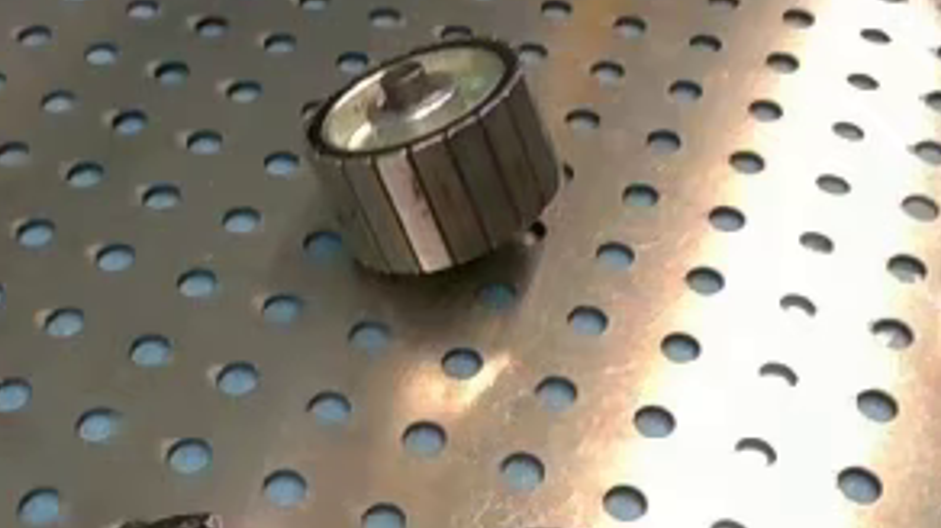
distance camera to the small shiny ribbed metal roller located at (439, 165) - 18.3cm
the small shiny ribbed metal roller located at (439, 165) physical width - 3.3cm
